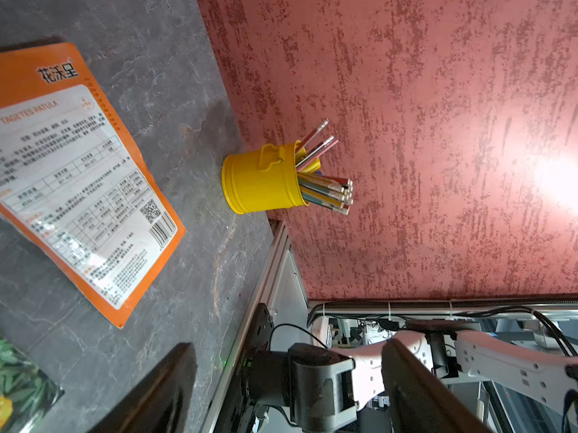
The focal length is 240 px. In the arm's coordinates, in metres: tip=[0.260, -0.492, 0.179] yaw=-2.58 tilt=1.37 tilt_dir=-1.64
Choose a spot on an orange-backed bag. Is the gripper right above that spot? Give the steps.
Orange-backed bag: at (56, 180)
Where the gripper would land: (26, 348)
Gap right in the picture ≈ -0.022 m, after correcting for the viewing angle (in raw pixels, the point is right of the landing spot)
Gap up in the picture ≈ 0.095 m
Picture right, in the arm's axes = (cos(yaw), sin(yaw)) = (cos(-2.58), sin(-2.58)) = (-0.846, -0.533)
Picture up, in the arm's axes = (-sin(yaw), cos(yaw)) = (0.533, -0.846)
Move = gap right × picture right + gap up × picture up = -0.022 × (-0.846, -0.533) + 0.095 × (0.533, -0.846) = (0.069, -0.069) m
Target = tip + move = (0.260, -0.492) + (0.069, -0.069) = (0.329, -0.561) m
Distance to move = √(0.069² + (-0.069)²) = 0.098 m
Lined up (within 0.02 m)? 0.098 ≥ 0.02, so no
